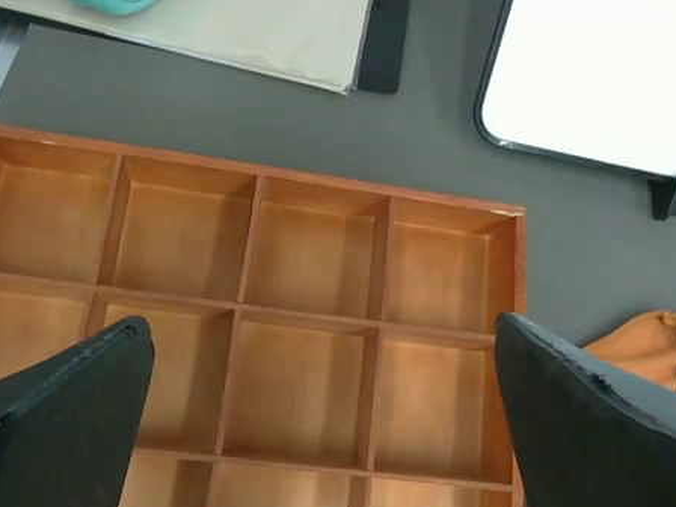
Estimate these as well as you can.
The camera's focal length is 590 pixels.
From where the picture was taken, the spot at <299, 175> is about 14 in away.
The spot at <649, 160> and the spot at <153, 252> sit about 14 in from each other.
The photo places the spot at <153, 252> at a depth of 15 in.
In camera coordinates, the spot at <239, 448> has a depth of 14 in.
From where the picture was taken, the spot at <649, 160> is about 17 in away.
